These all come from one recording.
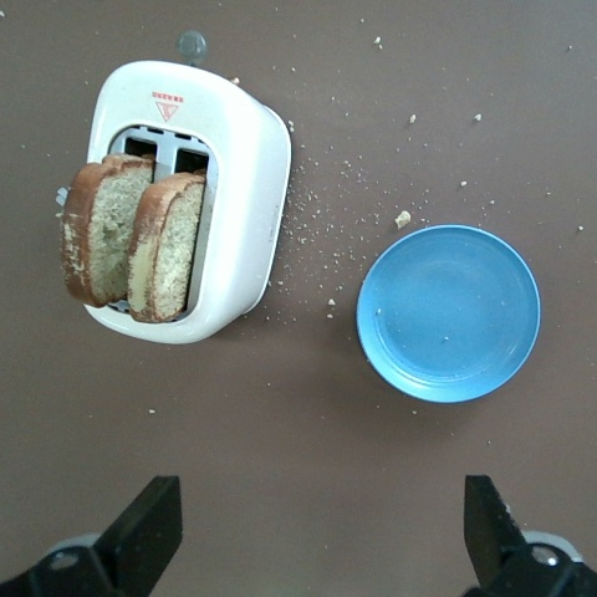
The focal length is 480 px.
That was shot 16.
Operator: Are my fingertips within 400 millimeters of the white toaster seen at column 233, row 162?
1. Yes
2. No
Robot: 1
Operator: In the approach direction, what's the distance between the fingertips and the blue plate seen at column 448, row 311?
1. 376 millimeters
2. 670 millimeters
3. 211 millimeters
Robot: 1
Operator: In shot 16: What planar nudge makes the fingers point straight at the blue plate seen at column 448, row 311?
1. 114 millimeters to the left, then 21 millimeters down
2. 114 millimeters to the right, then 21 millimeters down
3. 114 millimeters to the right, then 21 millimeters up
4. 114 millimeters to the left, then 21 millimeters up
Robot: 3
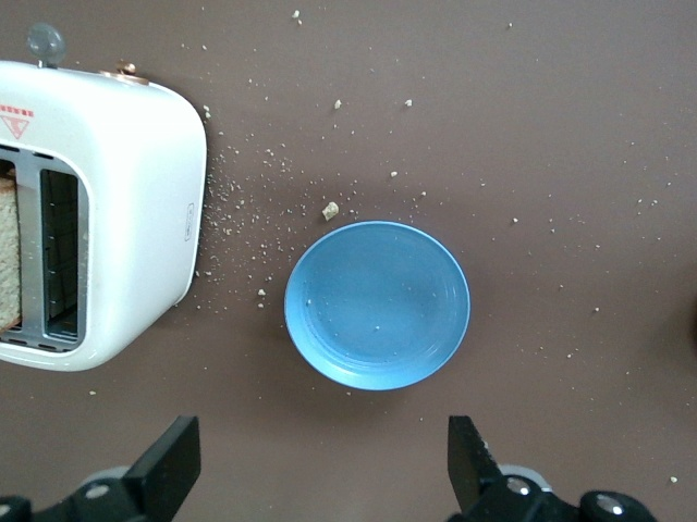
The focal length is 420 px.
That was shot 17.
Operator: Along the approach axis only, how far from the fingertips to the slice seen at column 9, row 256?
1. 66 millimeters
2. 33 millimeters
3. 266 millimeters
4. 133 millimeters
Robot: 4
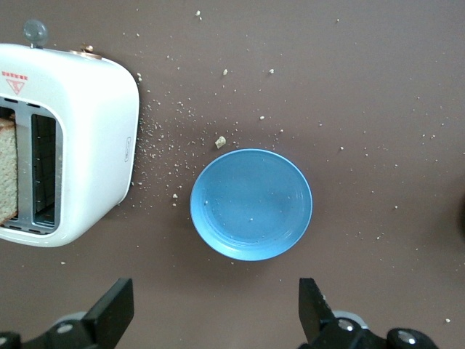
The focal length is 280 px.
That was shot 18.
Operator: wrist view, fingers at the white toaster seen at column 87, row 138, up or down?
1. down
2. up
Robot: 2
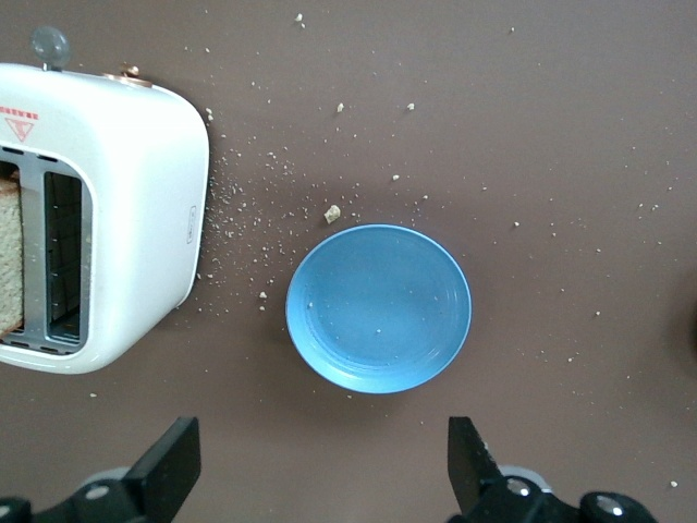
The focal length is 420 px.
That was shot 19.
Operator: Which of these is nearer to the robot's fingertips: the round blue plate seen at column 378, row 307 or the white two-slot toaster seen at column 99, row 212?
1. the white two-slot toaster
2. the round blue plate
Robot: 1
